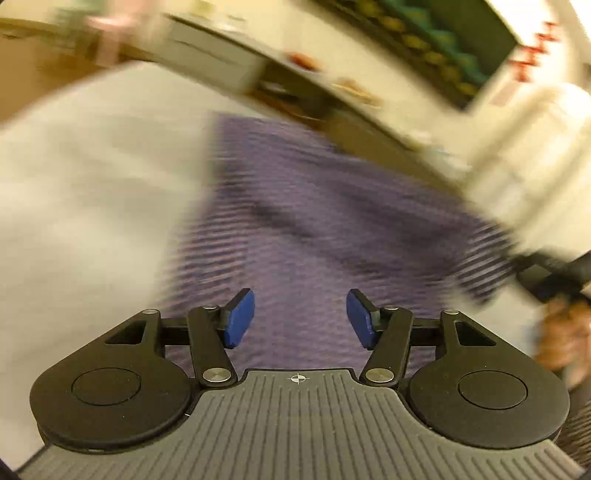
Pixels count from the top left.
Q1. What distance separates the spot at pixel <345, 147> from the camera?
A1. That's 1.522 m.

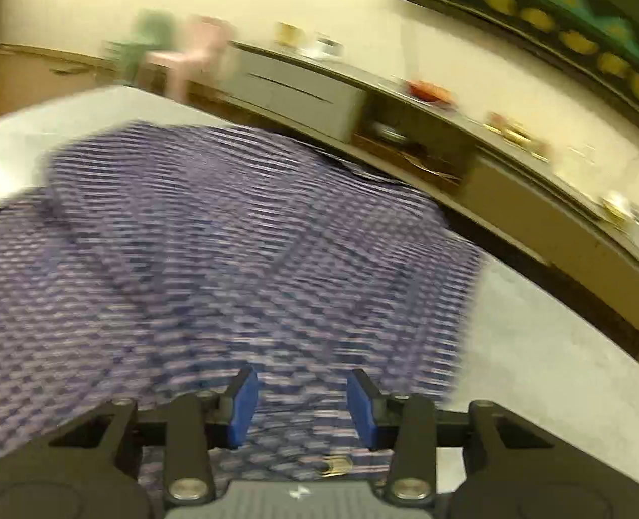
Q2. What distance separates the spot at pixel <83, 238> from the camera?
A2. That's 0.231 m.

